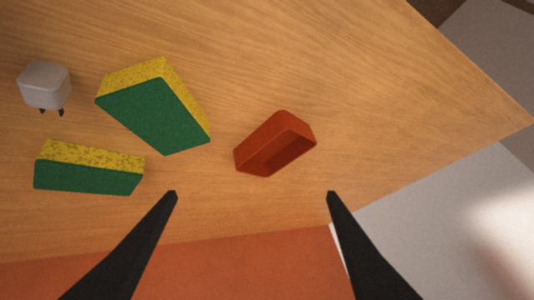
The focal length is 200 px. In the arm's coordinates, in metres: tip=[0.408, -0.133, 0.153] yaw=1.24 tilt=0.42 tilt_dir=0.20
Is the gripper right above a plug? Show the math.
Plug: pixel (45, 86)
Spot straight below the gripper: (224, 50)
Gap right in the image: about -0.147 m
Gap up in the image: about 0.007 m, ignoring height (the point only appears below the landing spot because of the viewpoint)
Image right, in the arm's axes = (cos(yaw), sin(yaw)) = (cos(1.24), sin(1.24)) = (0.325, 0.946)
Image up, in the arm's axes = (-sin(yaw), cos(yaw)) = (-0.946, 0.325)
Move = gap right * image right + gap up * image up = -0.147 * (0.325, 0.946) + 0.007 * (-0.946, 0.325) = (-0.054, -0.137) m
Target = tip + move = (0.408, -0.133) + (-0.054, -0.137) = (0.354, -0.270) m
Distance to move = sqrt((-0.054)^2 + (-0.137)^2) = 0.147 m
Lined up (within 0.02 m)? 0.147 >= 0.02, so no
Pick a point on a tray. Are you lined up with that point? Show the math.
Tray: pixel (277, 148)
Spot straight below the gripper: (224, 50)
Gap right in the image: about 0.061 m
Gap up in the image: about -0.192 m
Image right, in the arm's axes = (cos(yaw), sin(yaw)) = (cos(1.24), sin(1.24)) = (0.325, 0.946)
Image up, in the arm's axes = (-sin(yaw), cos(yaw)) = (-0.946, 0.325)
Move = gap right * image right + gap up * image up = 0.061 * (0.325, 0.946) + (-0.192) * (-0.946, 0.325) = (0.201, -0.005) m
Target = tip + move = (0.408, -0.133) + (0.201, -0.005) = (0.609, -0.138) m
Distance to move = sqrt(0.201^2 + (-0.005)^2) = 0.201 m
Lined up (within 0.02 m)? 0.201 >= 0.02, so no
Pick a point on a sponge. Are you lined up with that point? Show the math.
Sponge: pixel (154, 106)
Spot straight below the gripper: (224, 50)
Gap right in the image: about -0.075 m
Gap up in the image: about -0.024 m
Image right, in the arm's axes = (cos(yaw), sin(yaw)) = (cos(1.24), sin(1.24)) = (0.325, 0.946)
Image up, in the arm's axes = (-sin(yaw), cos(yaw)) = (-0.946, 0.325)
Move = gap right * image right + gap up * image up = -0.075 * (0.325, 0.946) + (-0.024) * (-0.946, 0.325) = (-0.002, -0.079) m
Target = tip + move = (0.408, -0.133) + (-0.002, -0.079) = (0.406, -0.212) m
Distance to move = sqrt((-0.002)^2 + (-0.079)^2) = 0.079 m
Lined up (within 0.02 m)? 0.079 >= 0.02, so no
